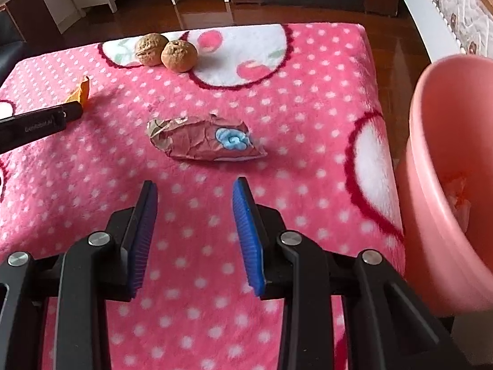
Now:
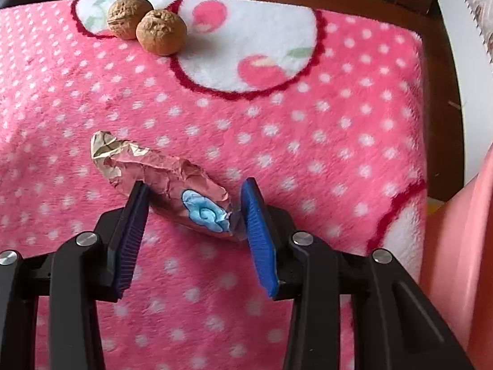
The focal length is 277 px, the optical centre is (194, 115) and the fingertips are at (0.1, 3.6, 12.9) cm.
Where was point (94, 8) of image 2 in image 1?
[119, 47]
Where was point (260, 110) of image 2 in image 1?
[257, 92]
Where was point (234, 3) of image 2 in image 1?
[225, 29]
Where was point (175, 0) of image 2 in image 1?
[182, 34]
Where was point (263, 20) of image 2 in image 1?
[248, 37]
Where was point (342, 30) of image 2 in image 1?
[303, 34]
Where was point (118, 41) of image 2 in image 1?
[145, 68]
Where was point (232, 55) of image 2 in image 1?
[231, 63]
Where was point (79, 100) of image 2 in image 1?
[126, 109]
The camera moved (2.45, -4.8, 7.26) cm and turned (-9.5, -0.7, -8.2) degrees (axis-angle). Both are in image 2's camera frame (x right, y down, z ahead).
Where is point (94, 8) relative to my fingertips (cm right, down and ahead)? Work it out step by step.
Match in image 1: (119, 47)
Lens distortion: too large to triangulate
Depth by eye ~ 24.7 cm
Right of the camera ~ -9.9 cm
Down from the camera ~ -10.7 cm
Offset = (right, down, depth) - fingertips = (-9.9, -10.7, 24.7) - (0.1, 3.6, 12.9) = (-10.0, -14.3, 11.8) cm
Between the fingers? no
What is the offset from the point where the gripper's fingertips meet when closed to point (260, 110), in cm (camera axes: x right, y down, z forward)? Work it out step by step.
Match in image 1: (257, 92)
Lens distortion: small
Corrected for the turn = (257, 92) rotated by (9.5, 0.7, 8.2) degrees = (268, 55)
Parallax in y = 55 - 110 = -55 px
Pixels from centre = 55 - 115 = -60 px
Depth = (focal length * move down - pixels from centre * move ahead) / parallax = (277 * (-4.8) - (-60) * 7.26) / (-55) = (-1329.6 - (-435.6)) / (-55) = -894 / (-55) = 16.3 cm
Right of the camera = (x - centre x) * depth / focal length = (260 - 194) * 16.3 / 277 = 3.9 cm
Down from the camera = (y - centre y) * depth / focal length = (110 - 115) * 16.3 / 277 = -0.3 cm
Offset = (right, down, depth) - fingertips = (3.9, -0.3, 16.3) - (0.1, 3.6, 12.9) = (3.8, -3.9, 3.4) cm
Between the fingers? no
